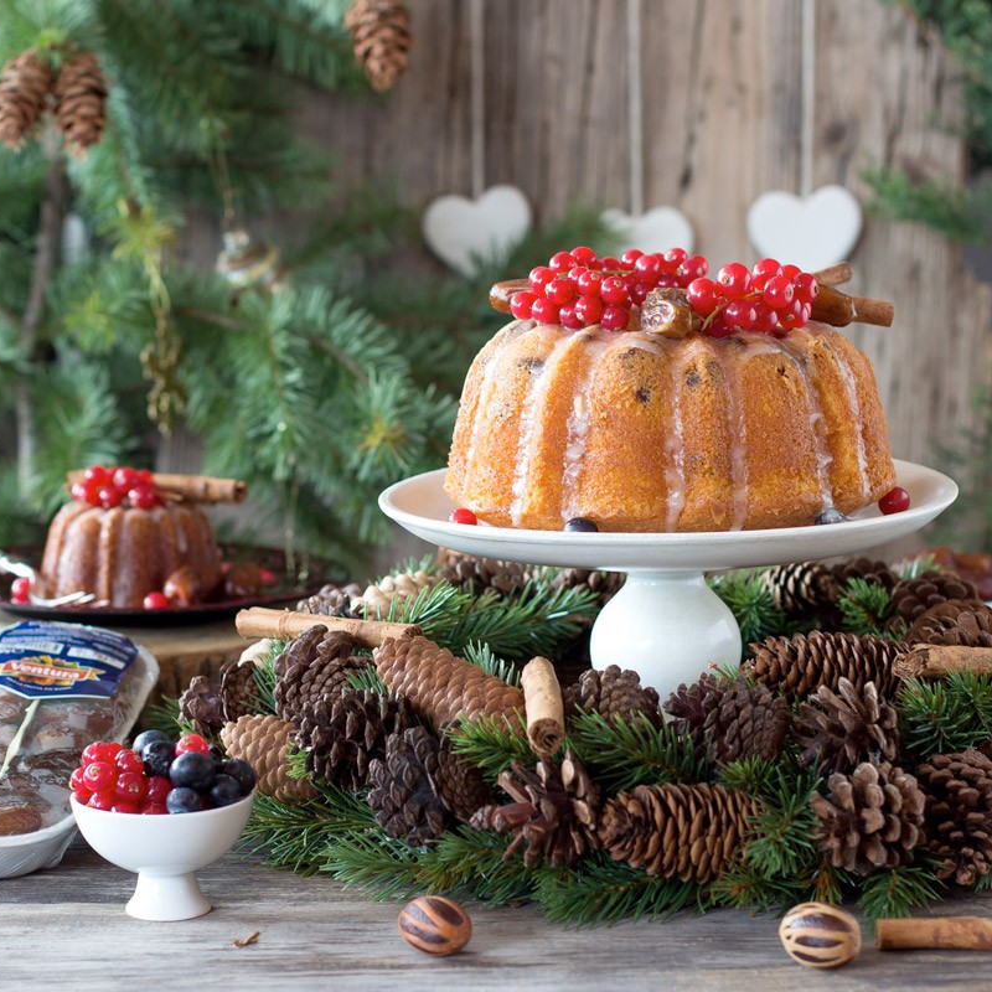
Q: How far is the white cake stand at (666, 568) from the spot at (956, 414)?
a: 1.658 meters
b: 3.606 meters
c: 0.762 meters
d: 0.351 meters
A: c
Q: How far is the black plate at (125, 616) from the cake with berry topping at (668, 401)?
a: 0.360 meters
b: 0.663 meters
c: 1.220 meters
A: a
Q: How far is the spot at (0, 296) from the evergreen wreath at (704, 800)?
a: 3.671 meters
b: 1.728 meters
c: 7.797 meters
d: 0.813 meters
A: d
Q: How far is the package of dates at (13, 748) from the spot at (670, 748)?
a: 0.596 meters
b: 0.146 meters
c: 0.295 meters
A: c
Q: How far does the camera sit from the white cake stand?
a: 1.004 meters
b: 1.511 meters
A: a
